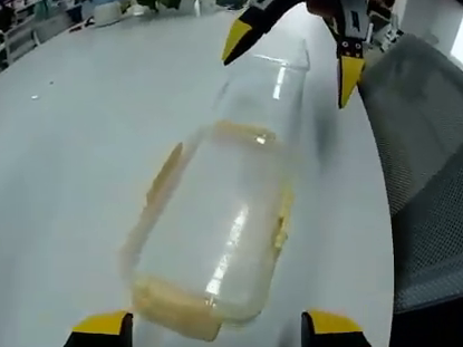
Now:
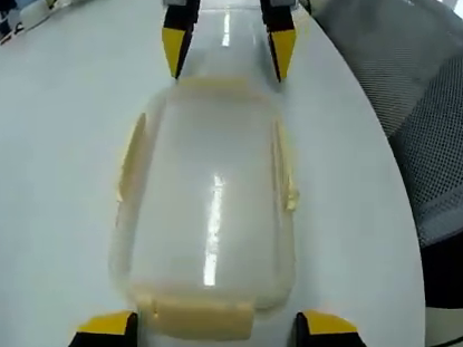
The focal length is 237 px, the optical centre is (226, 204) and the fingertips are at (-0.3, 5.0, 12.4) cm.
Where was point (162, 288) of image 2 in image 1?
[159, 280]
